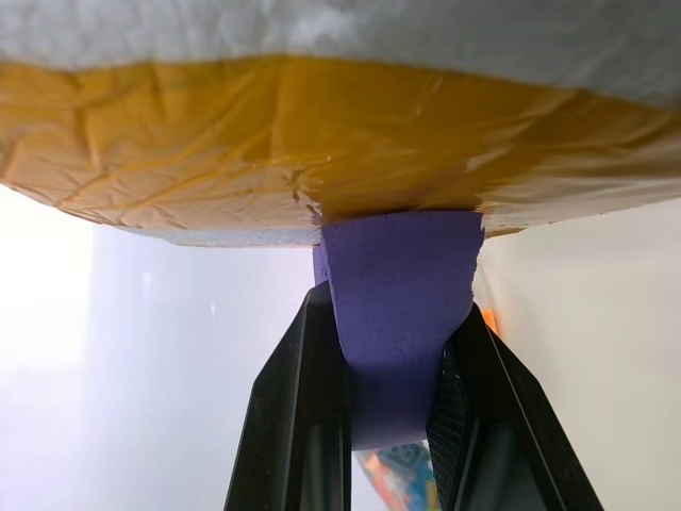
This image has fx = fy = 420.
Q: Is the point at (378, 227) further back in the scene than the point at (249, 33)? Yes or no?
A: Yes.
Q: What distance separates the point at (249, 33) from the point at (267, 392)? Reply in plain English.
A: 0.046 meters
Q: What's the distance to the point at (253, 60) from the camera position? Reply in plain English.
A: Depth: 0.038 meters.
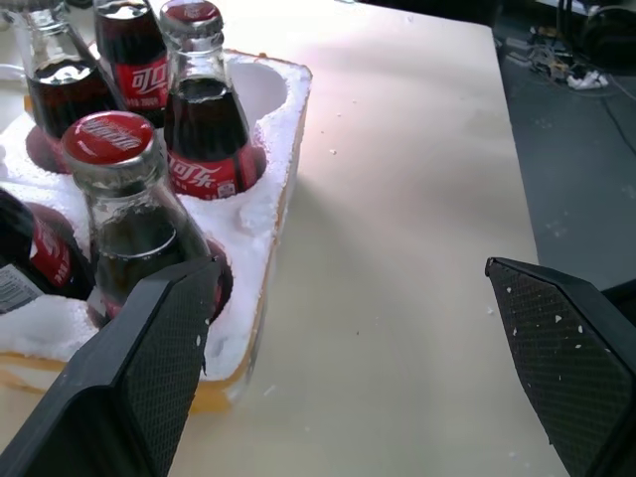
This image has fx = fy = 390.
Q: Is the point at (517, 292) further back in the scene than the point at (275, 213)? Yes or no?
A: No.
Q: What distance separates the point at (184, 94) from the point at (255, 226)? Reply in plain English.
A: 0.072 meters
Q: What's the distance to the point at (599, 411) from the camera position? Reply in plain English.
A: Depth: 0.063 meters.
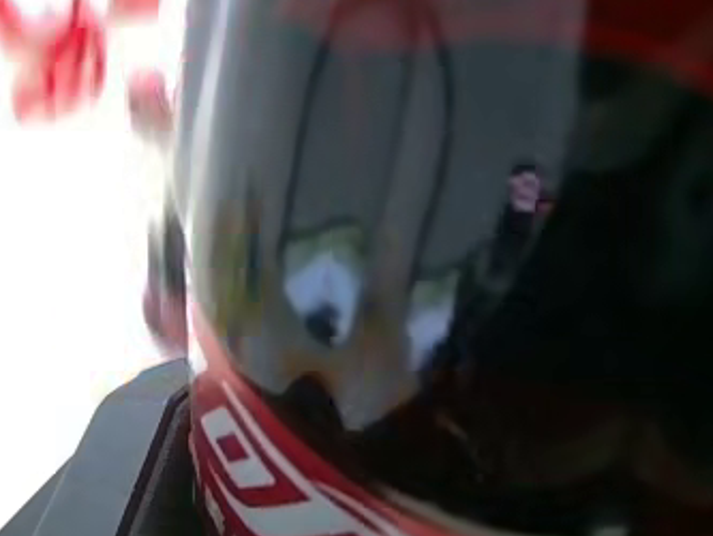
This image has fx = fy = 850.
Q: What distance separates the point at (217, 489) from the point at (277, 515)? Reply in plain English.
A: 0.007 meters
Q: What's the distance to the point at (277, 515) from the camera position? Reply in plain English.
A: Depth: 0.060 meters.
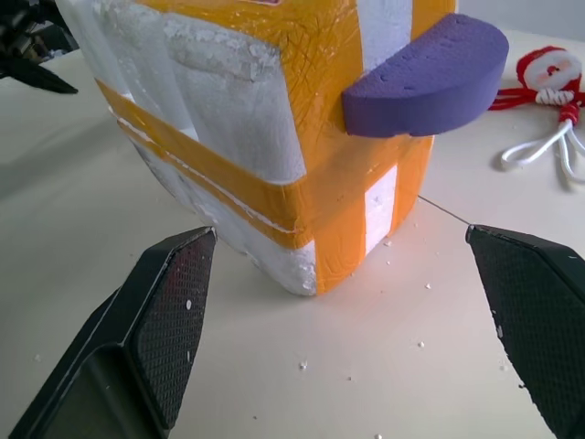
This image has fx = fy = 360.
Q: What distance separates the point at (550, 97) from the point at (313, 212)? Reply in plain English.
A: 0.361 meters
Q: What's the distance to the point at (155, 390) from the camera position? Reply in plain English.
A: Depth: 0.063 meters.
